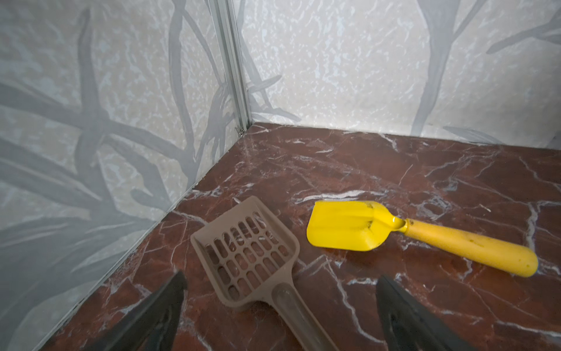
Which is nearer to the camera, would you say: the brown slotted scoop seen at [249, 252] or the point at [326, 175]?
brown slotted scoop seen at [249, 252]
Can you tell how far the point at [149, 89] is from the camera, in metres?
0.298
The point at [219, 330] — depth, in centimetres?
17.3
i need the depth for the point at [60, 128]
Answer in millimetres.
216
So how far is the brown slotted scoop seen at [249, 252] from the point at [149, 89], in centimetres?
27.1
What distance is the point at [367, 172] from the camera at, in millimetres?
309
